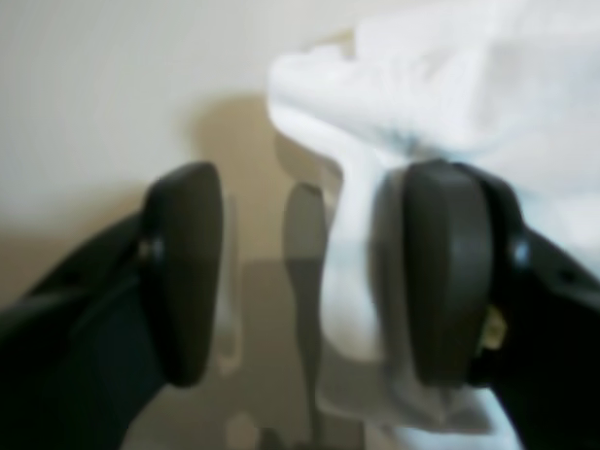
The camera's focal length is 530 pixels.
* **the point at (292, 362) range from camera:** 15.5 cm
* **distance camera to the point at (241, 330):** 16.1 cm
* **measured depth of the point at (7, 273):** 18.8 cm
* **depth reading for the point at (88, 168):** 16.6 cm
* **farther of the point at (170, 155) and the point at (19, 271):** The point at (19, 271)
